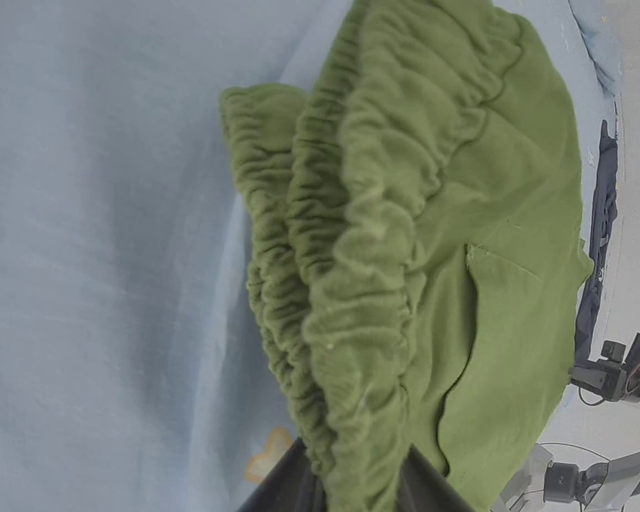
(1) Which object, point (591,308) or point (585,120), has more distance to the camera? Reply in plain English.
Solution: Point (591,308) is the more distant one.
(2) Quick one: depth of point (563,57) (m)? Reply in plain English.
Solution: Somewhere near 0.277 metres.
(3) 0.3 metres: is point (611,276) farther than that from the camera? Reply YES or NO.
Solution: YES
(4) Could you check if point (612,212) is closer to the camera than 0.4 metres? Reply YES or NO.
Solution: NO
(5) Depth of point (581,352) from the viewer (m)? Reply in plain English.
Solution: I'd say 0.391 metres.
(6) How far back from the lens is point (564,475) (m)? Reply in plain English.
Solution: Its depth is about 0.326 metres.
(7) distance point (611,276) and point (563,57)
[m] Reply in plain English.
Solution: My estimate is 0.813 metres.
